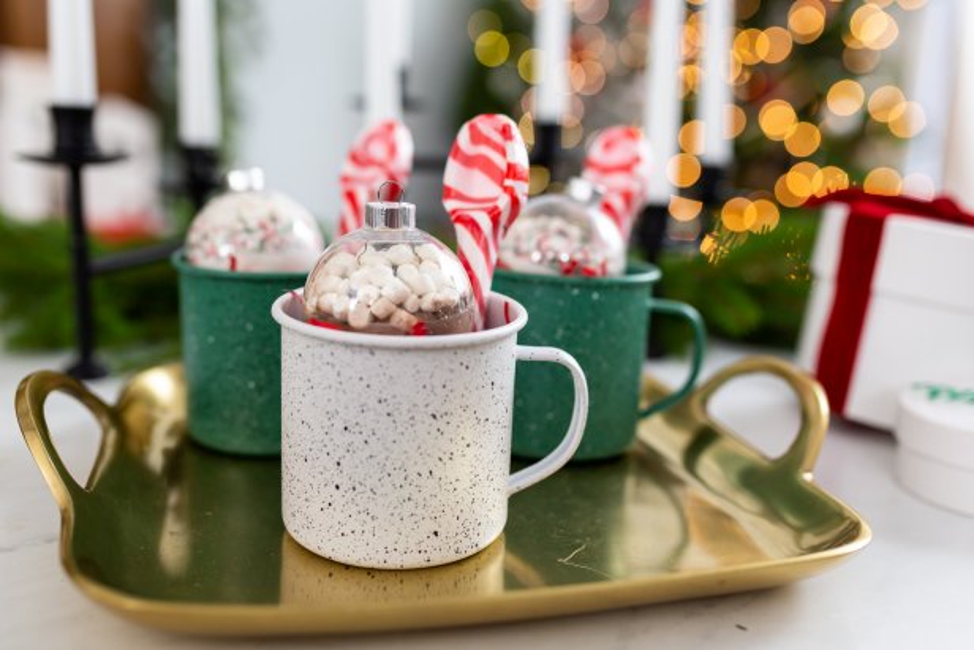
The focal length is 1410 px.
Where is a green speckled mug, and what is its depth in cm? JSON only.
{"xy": [598, 351], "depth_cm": 66.5}
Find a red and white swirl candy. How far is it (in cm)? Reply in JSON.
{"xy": [484, 193], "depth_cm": 58.2}
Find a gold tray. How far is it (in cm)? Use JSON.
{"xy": [541, 560], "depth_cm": 56.8}
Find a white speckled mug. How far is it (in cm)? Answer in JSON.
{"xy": [405, 437], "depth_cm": 53.7}
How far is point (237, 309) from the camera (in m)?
0.655
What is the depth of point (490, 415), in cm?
55.5
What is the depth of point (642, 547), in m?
0.584
